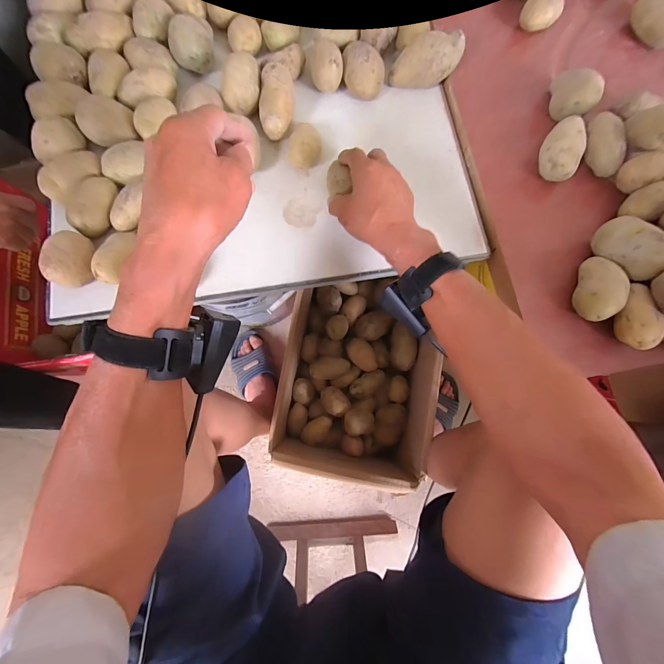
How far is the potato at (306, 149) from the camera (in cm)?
42.4
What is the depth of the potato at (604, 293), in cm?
38.7
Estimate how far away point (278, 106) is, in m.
0.404
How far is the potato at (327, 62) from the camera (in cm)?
44.5
